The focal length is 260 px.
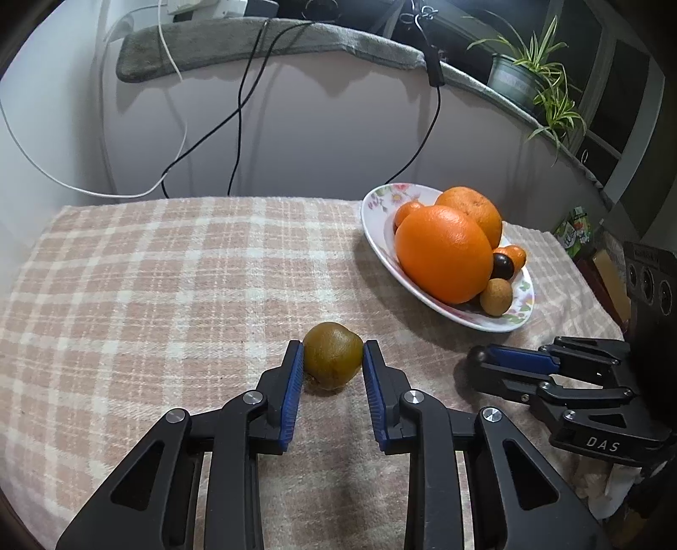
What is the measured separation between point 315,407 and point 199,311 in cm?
9.1

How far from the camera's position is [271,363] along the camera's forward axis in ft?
0.45

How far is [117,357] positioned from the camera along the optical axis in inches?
4.34

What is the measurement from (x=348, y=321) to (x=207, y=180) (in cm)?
34.1

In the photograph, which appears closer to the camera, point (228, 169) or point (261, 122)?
point (261, 122)

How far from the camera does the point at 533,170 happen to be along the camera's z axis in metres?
0.45

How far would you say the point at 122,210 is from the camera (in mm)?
185

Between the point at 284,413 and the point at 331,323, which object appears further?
the point at 331,323

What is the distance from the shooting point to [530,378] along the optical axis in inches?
4.27

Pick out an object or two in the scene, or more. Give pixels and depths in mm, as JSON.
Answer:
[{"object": "greenish-brown fruit", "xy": [332, 354], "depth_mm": 115}, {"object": "checked cloth", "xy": [169, 275], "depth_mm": 157}]

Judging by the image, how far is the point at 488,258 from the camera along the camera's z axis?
0.16 m

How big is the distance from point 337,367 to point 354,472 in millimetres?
60

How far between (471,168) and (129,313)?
0.56 metres

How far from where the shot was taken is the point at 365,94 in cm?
30.3

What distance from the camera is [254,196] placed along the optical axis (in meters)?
0.40

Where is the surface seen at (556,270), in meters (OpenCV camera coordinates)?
(0.361, -0.017, 0.306)

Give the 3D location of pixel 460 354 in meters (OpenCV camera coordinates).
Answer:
(0.093, 0.054, 0.170)

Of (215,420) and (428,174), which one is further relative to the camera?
(428,174)
